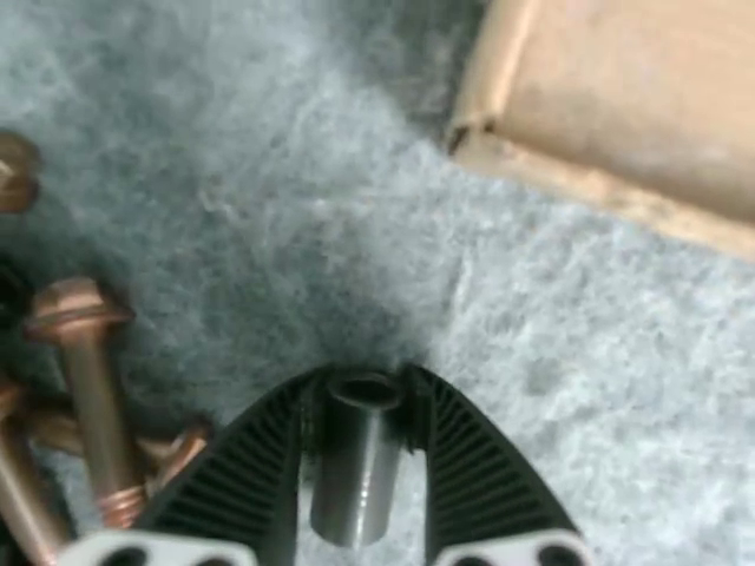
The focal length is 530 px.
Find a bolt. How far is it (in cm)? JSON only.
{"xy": [74, 315], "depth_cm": 10.6}
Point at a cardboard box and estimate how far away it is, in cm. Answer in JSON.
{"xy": [615, 105], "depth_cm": 10.7}
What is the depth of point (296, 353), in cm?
11.9
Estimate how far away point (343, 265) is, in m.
0.115
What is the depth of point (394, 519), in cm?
12.4
